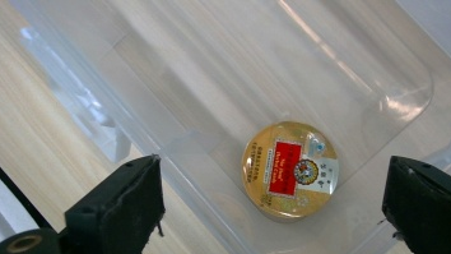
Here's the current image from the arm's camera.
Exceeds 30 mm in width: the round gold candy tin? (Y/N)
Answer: Y.
